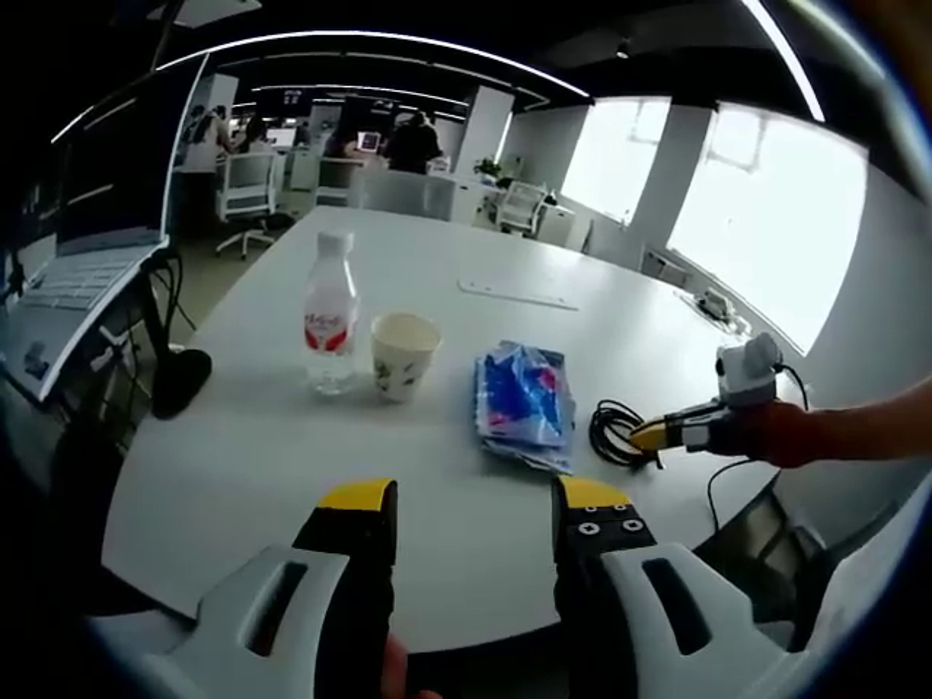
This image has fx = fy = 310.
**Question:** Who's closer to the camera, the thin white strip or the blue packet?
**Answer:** the blue packet

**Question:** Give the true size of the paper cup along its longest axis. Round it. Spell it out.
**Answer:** nine centimetres

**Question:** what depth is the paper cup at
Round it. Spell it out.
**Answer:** twenty-nine centimetres

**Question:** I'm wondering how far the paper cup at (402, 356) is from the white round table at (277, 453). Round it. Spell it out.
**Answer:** sixteen centimetres

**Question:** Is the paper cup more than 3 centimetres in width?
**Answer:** yes

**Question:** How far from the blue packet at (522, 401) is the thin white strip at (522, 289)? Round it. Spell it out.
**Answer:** forty-four centimetres

